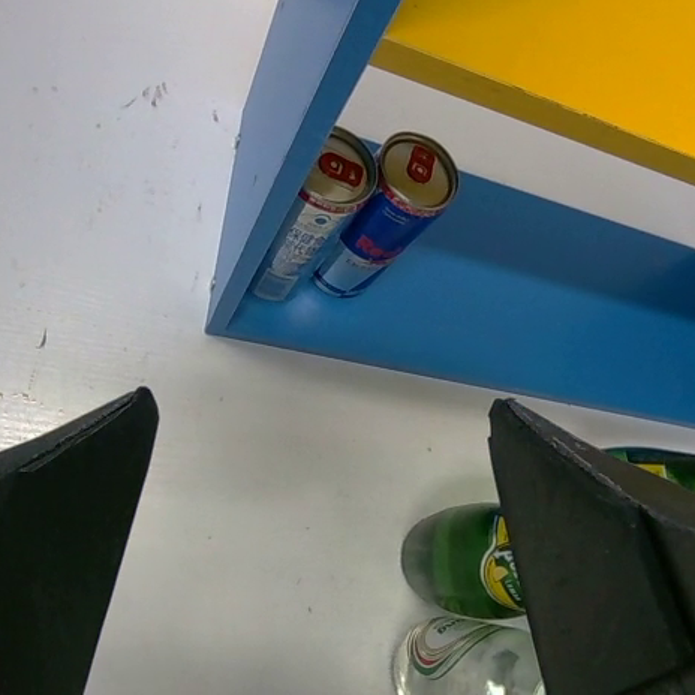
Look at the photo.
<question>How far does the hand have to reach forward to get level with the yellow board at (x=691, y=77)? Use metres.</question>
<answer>0.146 m</answer>
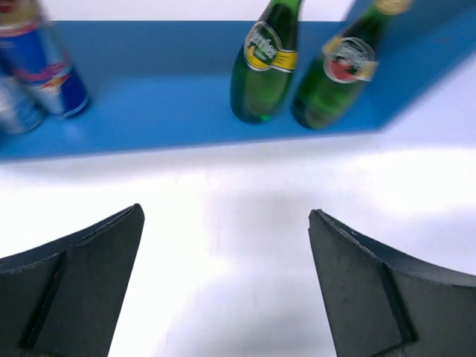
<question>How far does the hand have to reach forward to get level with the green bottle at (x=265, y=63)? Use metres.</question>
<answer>0.194 m</answer>
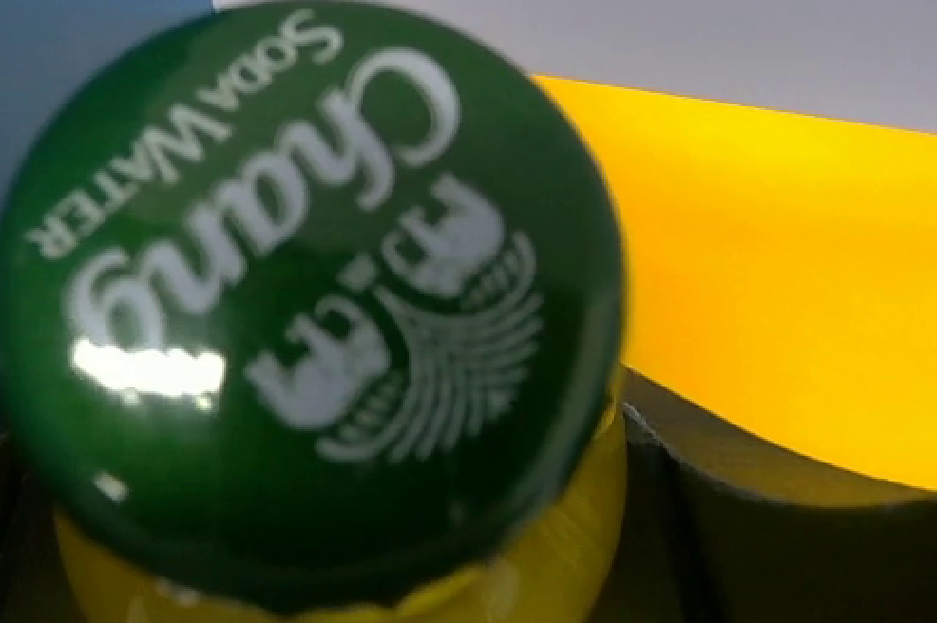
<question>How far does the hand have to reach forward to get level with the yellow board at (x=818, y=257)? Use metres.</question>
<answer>0.053 m</answer>
